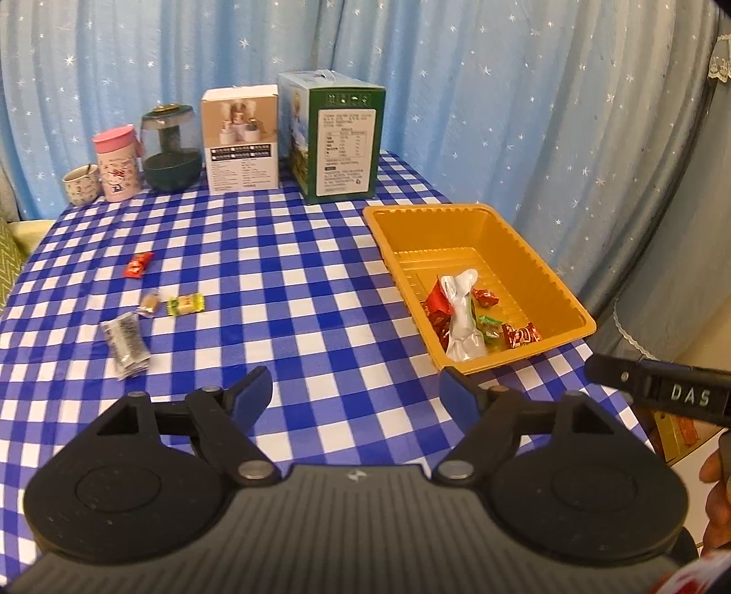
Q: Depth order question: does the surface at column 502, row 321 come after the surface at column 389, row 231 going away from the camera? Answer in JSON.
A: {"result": false}
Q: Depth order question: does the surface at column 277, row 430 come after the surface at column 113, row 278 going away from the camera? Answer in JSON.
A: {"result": false}
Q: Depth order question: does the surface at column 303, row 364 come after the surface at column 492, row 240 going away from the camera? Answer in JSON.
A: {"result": false}
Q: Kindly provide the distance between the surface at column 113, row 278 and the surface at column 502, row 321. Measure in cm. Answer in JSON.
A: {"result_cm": 52.4}
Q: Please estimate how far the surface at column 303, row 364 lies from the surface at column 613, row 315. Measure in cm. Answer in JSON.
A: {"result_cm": 124.0}
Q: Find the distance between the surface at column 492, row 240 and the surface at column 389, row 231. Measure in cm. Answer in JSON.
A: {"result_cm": 15.8}
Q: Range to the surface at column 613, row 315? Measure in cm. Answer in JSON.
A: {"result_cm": 102.3}
